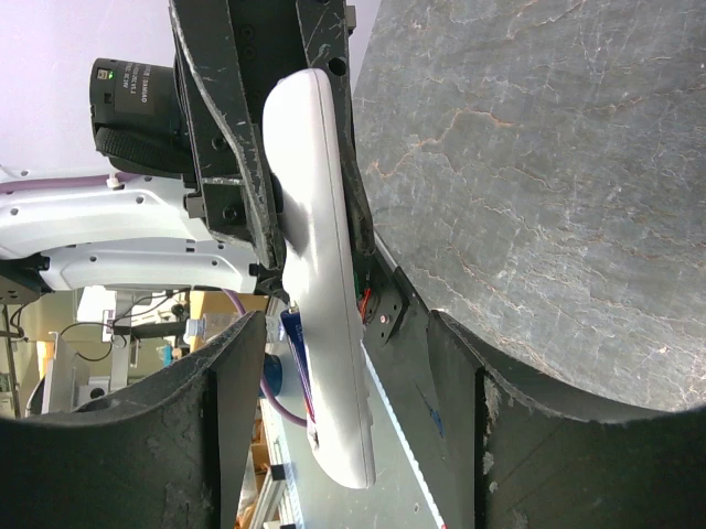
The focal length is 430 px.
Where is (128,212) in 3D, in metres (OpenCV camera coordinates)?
(-0.168, -0.040, 0.323)

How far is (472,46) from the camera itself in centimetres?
39.3

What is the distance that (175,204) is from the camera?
0.320 m

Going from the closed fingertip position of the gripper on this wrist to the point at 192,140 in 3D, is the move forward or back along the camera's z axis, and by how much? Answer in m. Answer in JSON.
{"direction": "forward", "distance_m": 0.038}

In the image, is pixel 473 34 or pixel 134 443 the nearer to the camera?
pixel 134 443

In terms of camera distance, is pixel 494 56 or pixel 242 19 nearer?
pixel 242 19

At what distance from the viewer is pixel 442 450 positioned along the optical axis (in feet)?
1.244

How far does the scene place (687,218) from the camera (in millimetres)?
220

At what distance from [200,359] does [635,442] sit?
0.084 m

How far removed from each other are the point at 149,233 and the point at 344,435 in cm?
26.6

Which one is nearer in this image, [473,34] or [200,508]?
[200,508]

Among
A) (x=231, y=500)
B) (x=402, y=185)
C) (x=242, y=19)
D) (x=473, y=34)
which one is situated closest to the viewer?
(x=231, y=500)

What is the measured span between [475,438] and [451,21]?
44.2 cm

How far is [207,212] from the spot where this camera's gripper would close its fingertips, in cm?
8.2

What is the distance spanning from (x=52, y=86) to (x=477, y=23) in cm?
54.4

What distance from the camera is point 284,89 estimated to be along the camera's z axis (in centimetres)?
12.7

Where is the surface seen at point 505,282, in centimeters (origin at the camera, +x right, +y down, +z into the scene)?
(12.0, 1.4, 33.4)

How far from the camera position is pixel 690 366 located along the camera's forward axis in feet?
0.703

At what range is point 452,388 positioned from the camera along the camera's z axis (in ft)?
0.359

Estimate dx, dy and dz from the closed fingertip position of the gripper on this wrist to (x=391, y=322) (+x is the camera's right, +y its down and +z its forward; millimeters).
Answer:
(45, 44, 319)

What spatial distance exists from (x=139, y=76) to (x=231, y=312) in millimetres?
694

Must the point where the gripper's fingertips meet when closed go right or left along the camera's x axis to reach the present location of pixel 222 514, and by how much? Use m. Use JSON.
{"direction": "left", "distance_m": 0.026}

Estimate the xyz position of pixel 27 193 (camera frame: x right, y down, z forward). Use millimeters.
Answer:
(-243, -54, 319)

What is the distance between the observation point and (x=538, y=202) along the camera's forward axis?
1.015 ft

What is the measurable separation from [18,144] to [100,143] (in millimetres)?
477

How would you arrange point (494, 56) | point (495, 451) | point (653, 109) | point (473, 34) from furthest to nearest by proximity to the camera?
point (473, 34) → point (494, 56) → point (653, 109) → point (495, 451)

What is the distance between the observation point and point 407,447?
0.431 m
